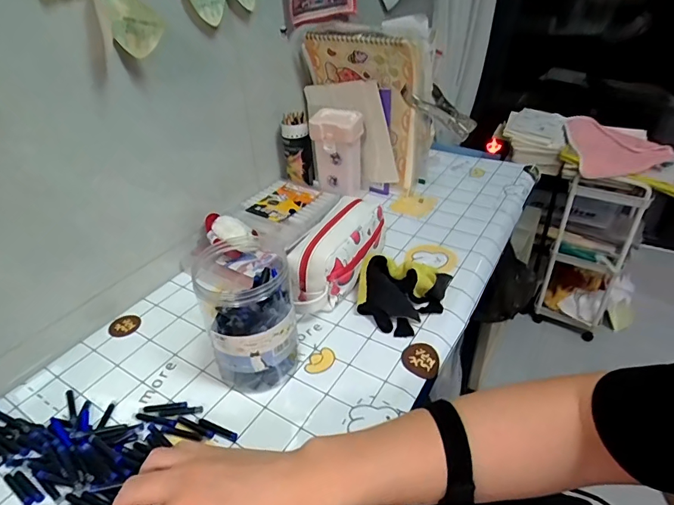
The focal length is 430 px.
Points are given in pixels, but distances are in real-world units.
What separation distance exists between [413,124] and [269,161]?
0.275 m

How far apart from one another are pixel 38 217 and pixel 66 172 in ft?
0.198

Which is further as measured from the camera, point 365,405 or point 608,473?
point 365,405

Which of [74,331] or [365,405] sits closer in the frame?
[365,405]

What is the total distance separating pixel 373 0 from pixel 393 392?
33.03 inches

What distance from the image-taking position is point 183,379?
1.679ft

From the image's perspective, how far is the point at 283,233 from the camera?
700mm

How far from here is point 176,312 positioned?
609 millimetres

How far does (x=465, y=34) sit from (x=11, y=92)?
1374 mm

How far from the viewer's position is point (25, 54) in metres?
0.433

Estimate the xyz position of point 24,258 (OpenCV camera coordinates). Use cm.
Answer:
(-36.4, 0.7, 50.1)

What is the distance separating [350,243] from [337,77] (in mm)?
365

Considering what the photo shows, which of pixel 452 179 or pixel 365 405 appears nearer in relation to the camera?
pixel 365 405

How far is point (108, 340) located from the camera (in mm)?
570

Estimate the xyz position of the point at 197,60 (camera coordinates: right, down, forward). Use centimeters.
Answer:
(-19.7, -27.1, 60.8)

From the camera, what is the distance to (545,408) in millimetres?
345

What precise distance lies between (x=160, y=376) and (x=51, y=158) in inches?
11.05

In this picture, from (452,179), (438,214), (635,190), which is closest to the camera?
(438,214)

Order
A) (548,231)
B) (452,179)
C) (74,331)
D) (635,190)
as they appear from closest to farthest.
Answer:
1. (74,331)
2. (452,179)
3. (635,190)
4. (548,231)

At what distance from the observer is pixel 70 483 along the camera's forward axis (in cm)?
40.7

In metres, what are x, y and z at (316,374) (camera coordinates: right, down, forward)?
(-0.024, 0.144, 0.510)

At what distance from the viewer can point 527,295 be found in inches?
35.92

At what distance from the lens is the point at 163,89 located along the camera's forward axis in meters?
0.572
